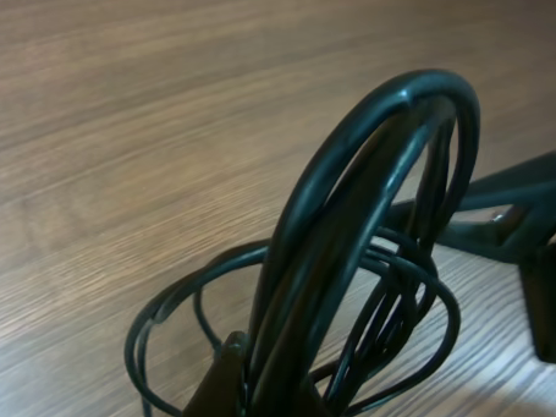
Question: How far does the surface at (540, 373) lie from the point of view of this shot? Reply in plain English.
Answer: Approximately 16.3in.

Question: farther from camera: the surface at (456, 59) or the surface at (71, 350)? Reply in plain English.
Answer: The surface at (456, 59) lies farther out.

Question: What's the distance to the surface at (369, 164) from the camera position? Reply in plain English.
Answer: 3.0in.

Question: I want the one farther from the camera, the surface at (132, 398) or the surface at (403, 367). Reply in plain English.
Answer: The surface at (403, 367).

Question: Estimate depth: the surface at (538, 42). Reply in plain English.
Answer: Depth: 23.6in.

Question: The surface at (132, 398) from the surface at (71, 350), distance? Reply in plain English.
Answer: I get 2.3in.

